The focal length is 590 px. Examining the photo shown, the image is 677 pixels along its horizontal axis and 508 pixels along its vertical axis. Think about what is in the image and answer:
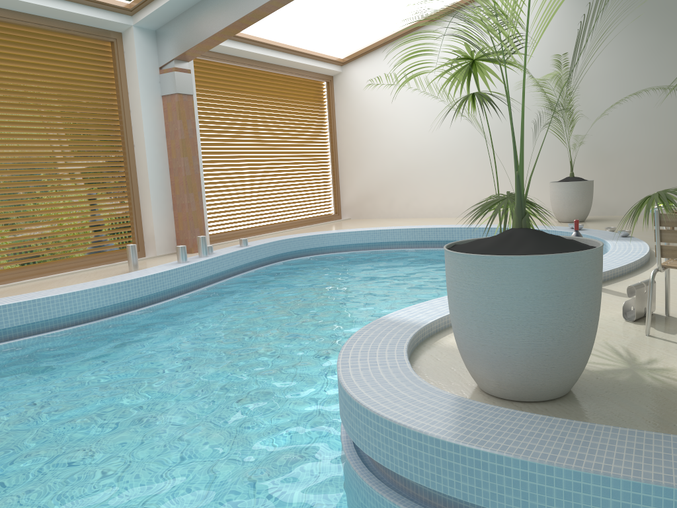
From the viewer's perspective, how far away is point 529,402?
8.07ft

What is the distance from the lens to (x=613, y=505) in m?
1.72

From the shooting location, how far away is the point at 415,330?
3365mm

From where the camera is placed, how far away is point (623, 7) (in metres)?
9.38

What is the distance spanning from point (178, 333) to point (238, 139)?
5834 millimetres

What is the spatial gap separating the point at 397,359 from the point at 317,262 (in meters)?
5.56

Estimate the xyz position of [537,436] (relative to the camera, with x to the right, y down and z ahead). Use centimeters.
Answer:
(67, 62, 198)

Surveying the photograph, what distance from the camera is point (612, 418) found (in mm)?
2264

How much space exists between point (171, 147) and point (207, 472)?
6.33 metres

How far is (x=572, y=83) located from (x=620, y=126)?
1.07m

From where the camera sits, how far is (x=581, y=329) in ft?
7.64

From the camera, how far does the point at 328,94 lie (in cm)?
1226

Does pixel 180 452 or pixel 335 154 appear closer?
pixel 180 452

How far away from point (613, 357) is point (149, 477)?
2284 millimetres

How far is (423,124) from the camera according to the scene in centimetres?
1141

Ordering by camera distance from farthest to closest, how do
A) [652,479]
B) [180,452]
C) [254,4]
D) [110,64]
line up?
[110,64]
[254,4]
[180,452]
[652,479]

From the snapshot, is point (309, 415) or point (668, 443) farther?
point (309, 415)

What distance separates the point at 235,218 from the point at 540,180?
5.44 m

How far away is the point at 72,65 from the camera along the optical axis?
745 centimetres

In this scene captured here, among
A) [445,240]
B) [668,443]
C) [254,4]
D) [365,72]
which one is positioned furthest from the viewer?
[365,72]

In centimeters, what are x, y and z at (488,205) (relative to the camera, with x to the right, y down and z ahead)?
(80, -26, 313)

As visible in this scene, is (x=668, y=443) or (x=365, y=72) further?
(x=365, y=72)

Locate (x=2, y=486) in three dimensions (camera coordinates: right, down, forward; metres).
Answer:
(-1.46, 1.01, 2.55)
